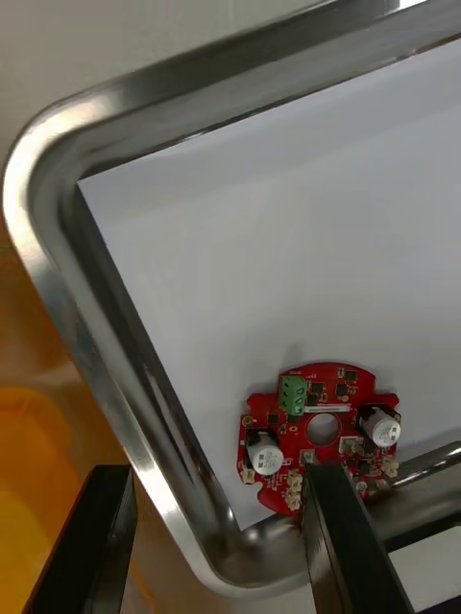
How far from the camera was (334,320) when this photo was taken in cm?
19.3

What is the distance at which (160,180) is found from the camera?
0.16 meters

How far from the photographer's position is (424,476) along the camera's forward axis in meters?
0.22

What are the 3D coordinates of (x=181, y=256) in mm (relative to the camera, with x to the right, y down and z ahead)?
(-18, -19, 174)

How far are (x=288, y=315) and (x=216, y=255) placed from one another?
1.87 inches

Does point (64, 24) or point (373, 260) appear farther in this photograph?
point (373, 260)

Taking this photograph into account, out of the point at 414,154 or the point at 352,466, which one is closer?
the point at 414,154

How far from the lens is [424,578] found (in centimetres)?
26.2

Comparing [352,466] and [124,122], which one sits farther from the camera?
[352,466]

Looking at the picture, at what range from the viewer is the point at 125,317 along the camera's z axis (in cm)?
17.3

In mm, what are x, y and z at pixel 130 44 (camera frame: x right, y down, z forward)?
(-37, -102, 150)

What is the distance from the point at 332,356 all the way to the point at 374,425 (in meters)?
0.04

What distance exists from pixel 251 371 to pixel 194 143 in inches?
4.44

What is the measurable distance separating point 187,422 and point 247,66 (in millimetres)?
162

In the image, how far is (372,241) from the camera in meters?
0.18

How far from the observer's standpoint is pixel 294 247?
180 mm

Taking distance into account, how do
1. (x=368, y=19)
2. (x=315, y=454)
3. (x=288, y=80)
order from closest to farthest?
1. (x=368, y=19)
2. (x=288, y=80)
3. (x=315, y=454)

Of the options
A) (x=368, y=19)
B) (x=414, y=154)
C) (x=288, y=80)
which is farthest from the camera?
(x=414, y=154)

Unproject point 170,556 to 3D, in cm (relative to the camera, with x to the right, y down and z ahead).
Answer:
(-3.0, 15.5, 22.3)

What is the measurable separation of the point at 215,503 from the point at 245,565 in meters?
0.04

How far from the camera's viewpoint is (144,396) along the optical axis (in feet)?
0.57

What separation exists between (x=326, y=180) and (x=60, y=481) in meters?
0.19

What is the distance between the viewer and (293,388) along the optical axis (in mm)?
188
